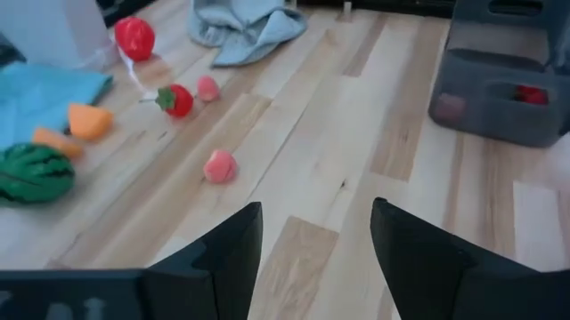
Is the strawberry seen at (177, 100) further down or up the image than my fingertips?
In the image, the strawberry seen at (177, 100) appears further up.
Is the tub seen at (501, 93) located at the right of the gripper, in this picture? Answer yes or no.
Yes
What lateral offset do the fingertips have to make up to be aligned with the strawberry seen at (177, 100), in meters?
Roughly 0.140 m left for the strawberry seen at (177, 100).
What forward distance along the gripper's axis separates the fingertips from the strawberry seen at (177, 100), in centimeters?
24.5 cm.
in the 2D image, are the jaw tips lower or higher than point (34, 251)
In the 2D image, the jaw tips appear higher than point (34, 251).
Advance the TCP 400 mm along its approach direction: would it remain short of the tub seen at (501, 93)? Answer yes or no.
No
